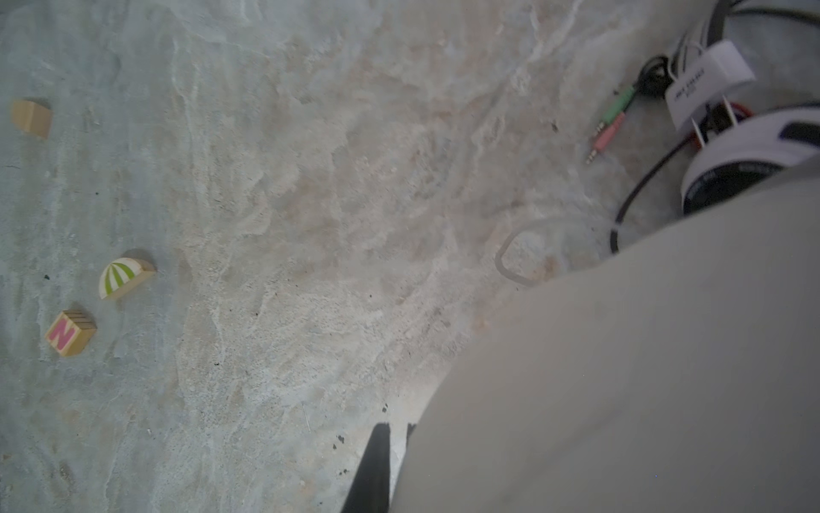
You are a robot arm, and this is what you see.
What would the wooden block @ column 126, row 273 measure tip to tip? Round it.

5 centimetres

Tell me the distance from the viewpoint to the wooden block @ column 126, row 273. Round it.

27 centimetres

